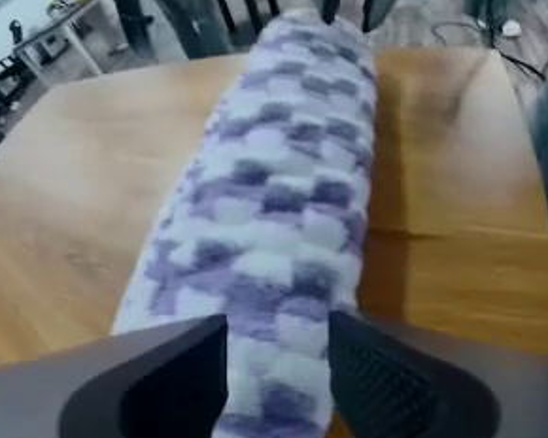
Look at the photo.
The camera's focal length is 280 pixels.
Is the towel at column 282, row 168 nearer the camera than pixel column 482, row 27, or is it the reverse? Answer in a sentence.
Between the towel at column 282, row 168 and pixel column 482, row 27, the lens is nearest to the towel at column 282, row 168.
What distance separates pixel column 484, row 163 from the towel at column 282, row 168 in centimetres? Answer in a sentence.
The real-world distance between pixel column 484, row 163 and the towel at column 282, row 168 is approximately 17.9 centimeters.
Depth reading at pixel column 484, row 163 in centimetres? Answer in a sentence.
From the lens, pixel column 484, row 163 is about 20.6 centimeters away.
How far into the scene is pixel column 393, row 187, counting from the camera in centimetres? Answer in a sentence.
The photo places pixel column 393, row 187 at a depth of 22.0 centimeters.
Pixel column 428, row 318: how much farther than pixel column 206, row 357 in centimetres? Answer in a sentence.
Relative to pixel column 206, row 357, pixel column 428, row 318 is further back by 8.5 centimeters.
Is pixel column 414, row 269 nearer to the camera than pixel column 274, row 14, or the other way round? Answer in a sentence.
Of pixel column 274, row 14 and pixel column 414, row 269, the camera is closer to pixel column 414, row 269.
